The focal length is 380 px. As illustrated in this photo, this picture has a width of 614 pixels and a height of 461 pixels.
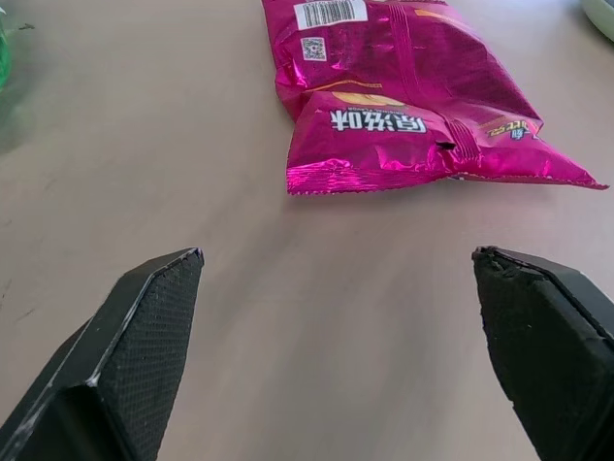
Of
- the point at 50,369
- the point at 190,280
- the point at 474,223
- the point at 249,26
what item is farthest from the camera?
the point at 249,26

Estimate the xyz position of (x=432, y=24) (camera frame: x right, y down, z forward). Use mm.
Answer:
(72, -119, 221)

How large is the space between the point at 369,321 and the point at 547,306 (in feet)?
0.264

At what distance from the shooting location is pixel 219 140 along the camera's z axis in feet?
0.626

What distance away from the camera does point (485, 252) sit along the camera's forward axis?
9.5cm

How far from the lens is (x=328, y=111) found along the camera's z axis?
0.164 meters

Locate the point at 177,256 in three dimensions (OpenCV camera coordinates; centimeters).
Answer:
(-3.0, 0.6, 8.9)

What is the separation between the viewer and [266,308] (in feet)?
0.472

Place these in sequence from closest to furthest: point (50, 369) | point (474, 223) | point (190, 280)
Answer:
point (50, 369) → point (190, 280) → point (474, 223)

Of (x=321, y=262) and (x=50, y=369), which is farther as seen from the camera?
(x=321, y=262)

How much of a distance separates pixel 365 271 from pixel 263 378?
5.9 cm

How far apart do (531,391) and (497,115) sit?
0.506 feet

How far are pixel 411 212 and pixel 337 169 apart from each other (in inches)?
1.95

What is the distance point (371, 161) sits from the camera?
157 mm

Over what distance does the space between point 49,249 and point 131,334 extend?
0.354 ft

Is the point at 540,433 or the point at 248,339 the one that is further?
the point at 248,339

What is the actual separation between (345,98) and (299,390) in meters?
0.125

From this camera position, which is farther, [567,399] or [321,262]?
[321,262]

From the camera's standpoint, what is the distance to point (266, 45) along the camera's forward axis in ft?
0.801

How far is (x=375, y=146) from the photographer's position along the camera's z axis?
0.523ft

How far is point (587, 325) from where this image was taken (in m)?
0.063

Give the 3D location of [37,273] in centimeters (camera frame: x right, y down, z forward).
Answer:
(-10.0, 1.6, 13.9)

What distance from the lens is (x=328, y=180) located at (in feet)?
0.504
